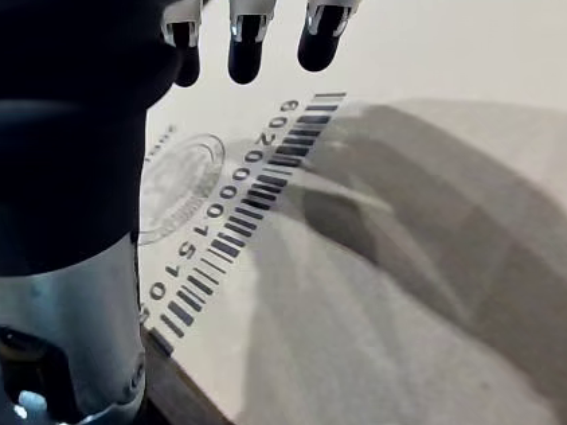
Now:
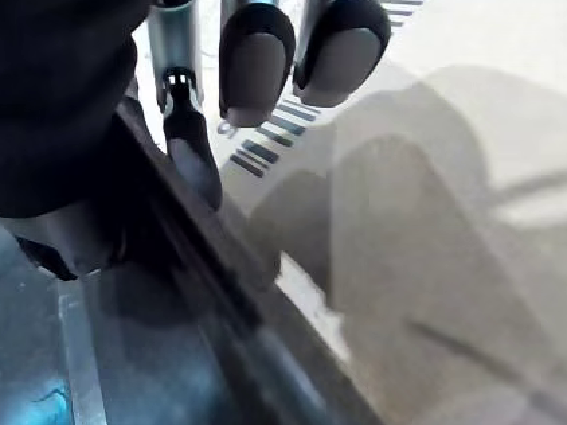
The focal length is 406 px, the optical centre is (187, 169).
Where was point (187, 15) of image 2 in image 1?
moved
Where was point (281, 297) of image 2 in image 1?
on the gripper
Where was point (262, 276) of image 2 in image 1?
on the gripper
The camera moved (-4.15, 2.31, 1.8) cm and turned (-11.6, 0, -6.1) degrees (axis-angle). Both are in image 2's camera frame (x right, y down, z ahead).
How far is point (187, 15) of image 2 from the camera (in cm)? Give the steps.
Same point in image 1: it moved, so can't triangulate
Depth ≈ 10.7 cm
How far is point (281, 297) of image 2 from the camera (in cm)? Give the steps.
Same point in image 1: it moves with the camera, so can't triangulate
Depth ≈ 7.0 cm
